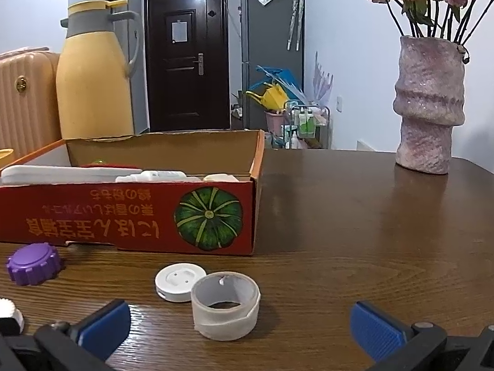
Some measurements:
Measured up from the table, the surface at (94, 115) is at 10 cm.
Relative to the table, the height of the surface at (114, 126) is 8 cm.
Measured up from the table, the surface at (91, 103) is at 12 cm.
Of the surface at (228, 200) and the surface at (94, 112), the surface at (228, 200) is lower.
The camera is 16 cm above the table.
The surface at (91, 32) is 25 cm above the table.
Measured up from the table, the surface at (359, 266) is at 0 cm.
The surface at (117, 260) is 0 cm above the table.
